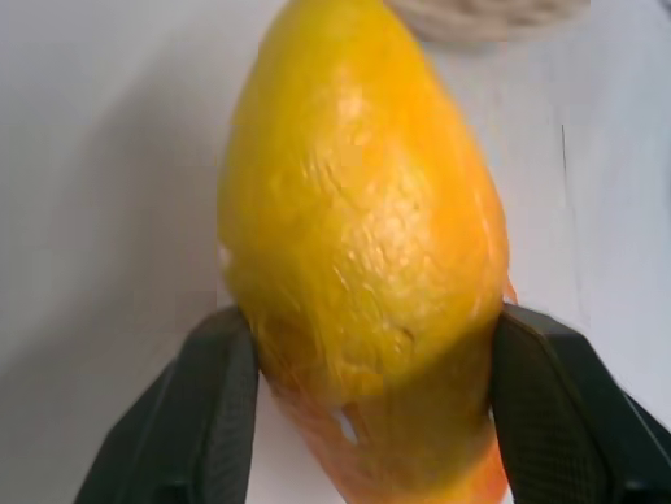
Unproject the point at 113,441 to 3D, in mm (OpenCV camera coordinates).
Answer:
(-28, 24, 63)

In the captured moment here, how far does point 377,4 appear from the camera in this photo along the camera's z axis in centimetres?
8.0

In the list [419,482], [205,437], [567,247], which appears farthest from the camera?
[567,247]

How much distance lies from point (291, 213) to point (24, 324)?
0.080 m

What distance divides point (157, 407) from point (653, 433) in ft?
0.203

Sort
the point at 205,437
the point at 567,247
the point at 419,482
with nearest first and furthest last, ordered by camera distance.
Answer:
the point at 205,437
the point at 419,482
the point at 567,247

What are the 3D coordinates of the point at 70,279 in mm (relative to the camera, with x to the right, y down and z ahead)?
(-63, 7, 121)

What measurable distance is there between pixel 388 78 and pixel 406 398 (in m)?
0.048

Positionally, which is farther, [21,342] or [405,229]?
[21,342]

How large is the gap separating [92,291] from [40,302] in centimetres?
1.1

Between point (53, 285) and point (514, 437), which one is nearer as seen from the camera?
point (514, 437)

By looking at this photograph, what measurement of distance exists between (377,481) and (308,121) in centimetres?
6.0

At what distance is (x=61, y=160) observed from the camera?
0.409 feet

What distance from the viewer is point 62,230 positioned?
0.399 ft

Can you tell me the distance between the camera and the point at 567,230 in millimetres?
246

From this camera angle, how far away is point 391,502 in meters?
0.089

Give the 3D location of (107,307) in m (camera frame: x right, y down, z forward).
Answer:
(-0.055, 0.013, 0.123)

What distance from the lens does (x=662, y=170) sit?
337mm

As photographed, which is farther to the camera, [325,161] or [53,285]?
[53,285]

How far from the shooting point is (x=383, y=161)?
0.073 m

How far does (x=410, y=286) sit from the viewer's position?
0.245 ft

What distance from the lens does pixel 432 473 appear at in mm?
87
